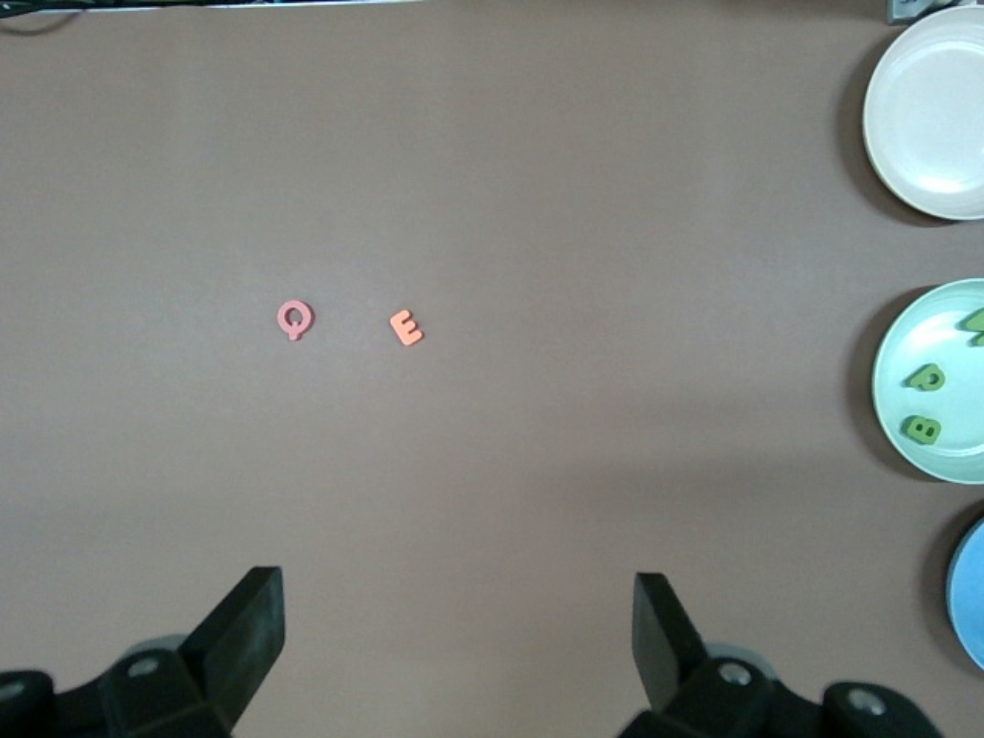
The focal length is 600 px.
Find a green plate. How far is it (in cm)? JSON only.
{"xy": [927, 377], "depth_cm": 58.0}
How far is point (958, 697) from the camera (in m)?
0.602
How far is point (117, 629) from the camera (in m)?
0.598
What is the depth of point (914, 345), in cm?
58.4
